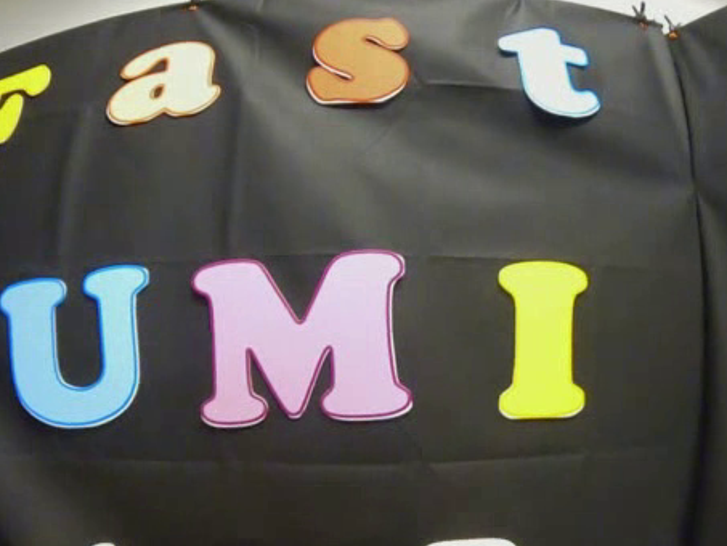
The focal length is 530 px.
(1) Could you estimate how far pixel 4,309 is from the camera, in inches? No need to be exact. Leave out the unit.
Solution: 35
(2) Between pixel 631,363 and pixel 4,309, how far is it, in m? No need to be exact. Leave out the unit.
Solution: 1.25
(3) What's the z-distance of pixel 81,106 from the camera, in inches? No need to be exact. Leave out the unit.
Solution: 39
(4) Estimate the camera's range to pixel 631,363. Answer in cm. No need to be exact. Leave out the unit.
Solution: 87
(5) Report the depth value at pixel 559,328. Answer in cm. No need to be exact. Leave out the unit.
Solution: 89
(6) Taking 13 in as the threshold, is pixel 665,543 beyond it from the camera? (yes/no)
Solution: yes
